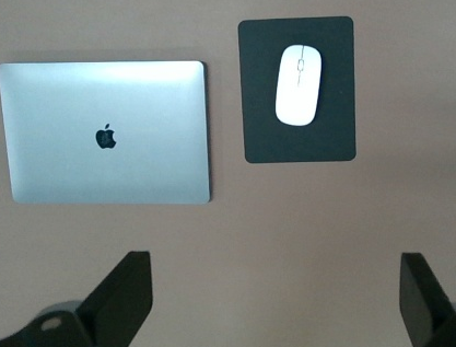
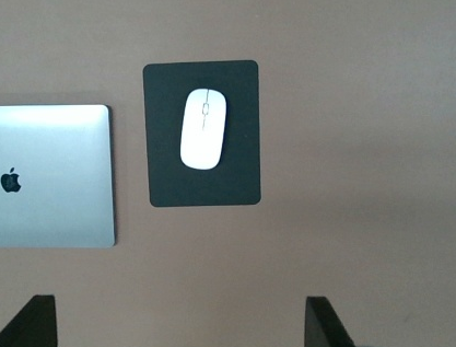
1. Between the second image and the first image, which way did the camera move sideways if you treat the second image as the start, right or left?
Left.
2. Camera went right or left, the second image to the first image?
Left.
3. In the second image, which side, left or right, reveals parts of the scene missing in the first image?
Right.
